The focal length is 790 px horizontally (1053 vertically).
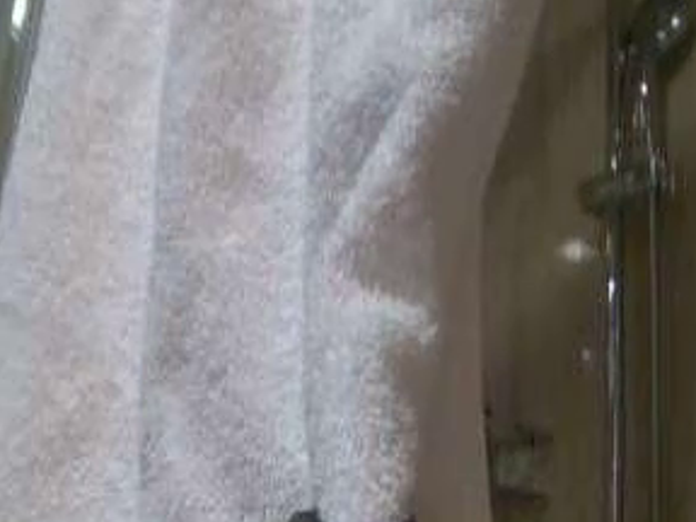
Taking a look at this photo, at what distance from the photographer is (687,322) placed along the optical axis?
1007 millimetres

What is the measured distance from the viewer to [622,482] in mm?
1078

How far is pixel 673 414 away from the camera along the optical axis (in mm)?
1018

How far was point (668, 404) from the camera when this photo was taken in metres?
1.028

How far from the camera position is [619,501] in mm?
1077

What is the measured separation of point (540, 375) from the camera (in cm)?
124.4
